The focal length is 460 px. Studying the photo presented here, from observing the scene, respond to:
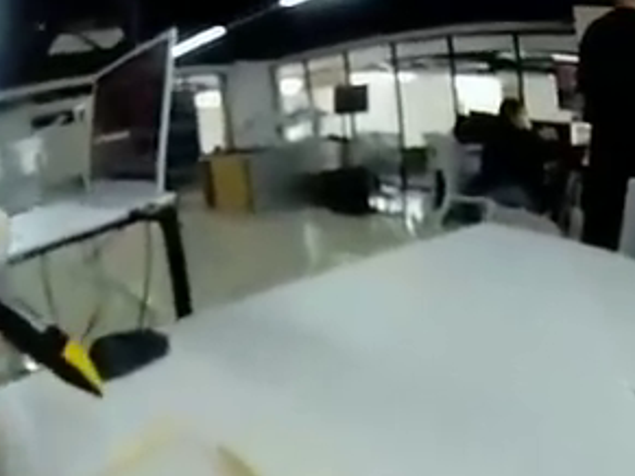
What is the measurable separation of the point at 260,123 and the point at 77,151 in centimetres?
211.3

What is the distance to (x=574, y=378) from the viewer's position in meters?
0.412

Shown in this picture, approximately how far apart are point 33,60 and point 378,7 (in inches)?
150.56

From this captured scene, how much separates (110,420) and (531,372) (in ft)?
1.362

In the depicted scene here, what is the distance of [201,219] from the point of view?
4.872m

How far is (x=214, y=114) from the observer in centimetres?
529.6

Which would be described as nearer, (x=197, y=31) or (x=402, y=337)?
(x=402, y=337)

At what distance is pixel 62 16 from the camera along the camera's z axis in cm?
369.5

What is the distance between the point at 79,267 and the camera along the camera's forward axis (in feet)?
2.843

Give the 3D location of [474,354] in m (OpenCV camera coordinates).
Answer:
(0.172, 0.115, 0.466)

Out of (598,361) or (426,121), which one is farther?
(426,121)

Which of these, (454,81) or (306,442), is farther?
(454,81)

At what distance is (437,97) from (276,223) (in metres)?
2.362

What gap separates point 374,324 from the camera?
1.786 feet

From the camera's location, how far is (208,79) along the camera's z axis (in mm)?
5278

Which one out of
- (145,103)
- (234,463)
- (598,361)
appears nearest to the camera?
(234,463)

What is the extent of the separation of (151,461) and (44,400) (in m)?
0.171

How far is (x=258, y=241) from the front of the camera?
385.9cm

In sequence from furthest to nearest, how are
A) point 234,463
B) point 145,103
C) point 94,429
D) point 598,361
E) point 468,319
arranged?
point 145,103 → point 468,319 → point 598,361 → point 94,429 → point 234,463

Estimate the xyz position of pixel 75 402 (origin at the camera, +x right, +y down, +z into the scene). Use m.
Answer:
(-0.233, 0.155, 0.381)

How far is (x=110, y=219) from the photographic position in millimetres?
548

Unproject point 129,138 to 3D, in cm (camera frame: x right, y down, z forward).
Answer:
(-27.6, -16.4, 66.2)

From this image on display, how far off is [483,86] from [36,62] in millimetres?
4867
